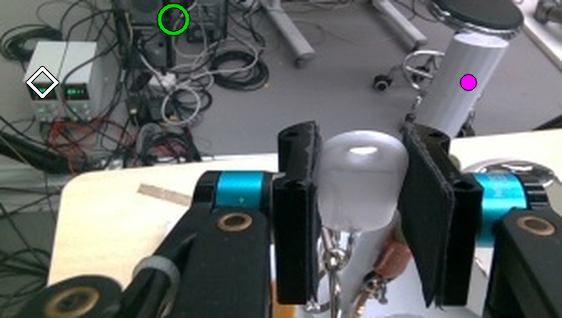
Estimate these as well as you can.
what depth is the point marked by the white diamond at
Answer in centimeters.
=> Approx. 116.7 cm.
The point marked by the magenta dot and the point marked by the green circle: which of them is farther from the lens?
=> The point marked by the green circle.
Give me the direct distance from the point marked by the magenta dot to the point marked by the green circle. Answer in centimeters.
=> Approx. 142.9 cm.
